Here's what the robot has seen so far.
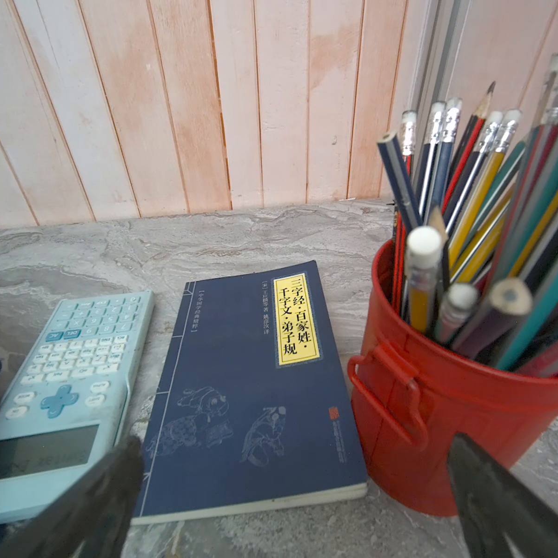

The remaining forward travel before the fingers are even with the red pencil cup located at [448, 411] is 20 mm.
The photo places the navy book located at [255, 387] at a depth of 219 mm.
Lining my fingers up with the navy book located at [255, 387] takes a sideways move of 26 mm to the left.
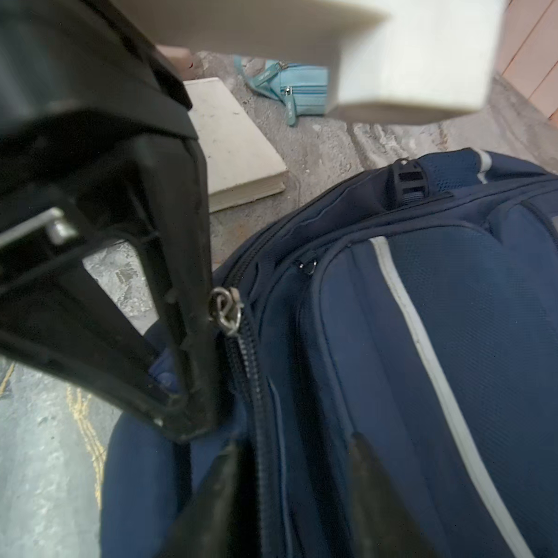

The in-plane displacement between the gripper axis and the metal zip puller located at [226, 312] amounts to 19 mm to the left and 37 mm up.
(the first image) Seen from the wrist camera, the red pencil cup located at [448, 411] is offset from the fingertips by 59 mm to the right.
